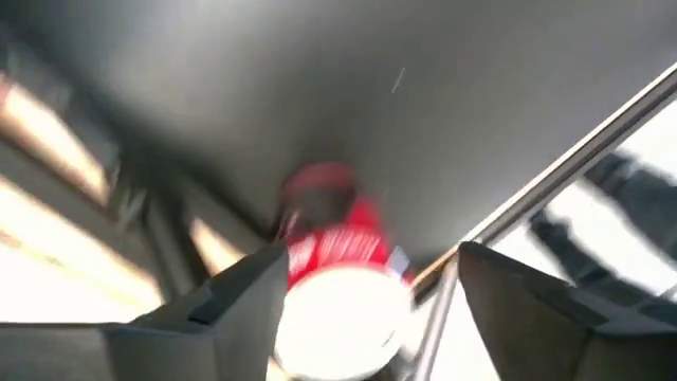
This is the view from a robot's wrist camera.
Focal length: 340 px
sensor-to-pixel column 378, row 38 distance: 22.3 centimetres
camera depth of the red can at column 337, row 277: 14.7 centimetres
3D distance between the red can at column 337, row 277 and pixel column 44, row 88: 21.6 centimetres
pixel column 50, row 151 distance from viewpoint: 22.2 centimetres
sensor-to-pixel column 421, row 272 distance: 29.7 centimetres
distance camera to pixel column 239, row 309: 6.7 centimetres
